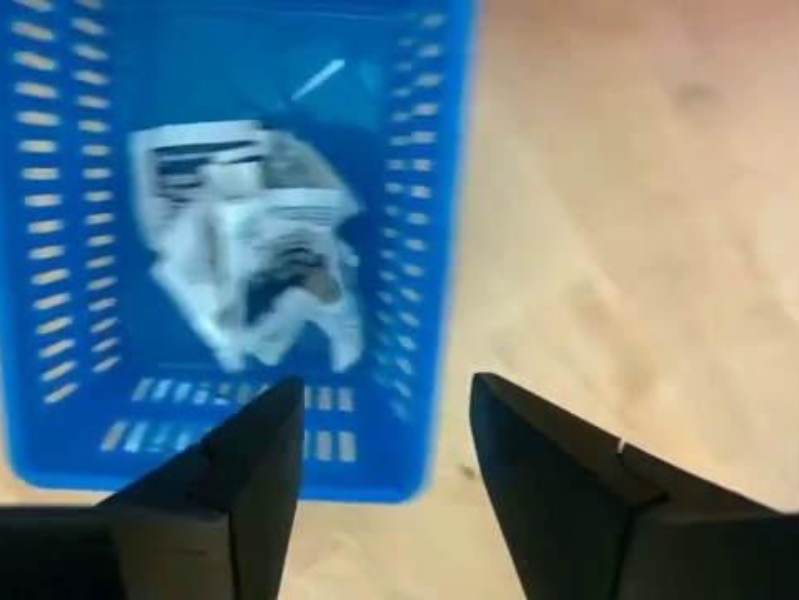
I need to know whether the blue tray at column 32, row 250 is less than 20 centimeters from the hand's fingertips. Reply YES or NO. YES.
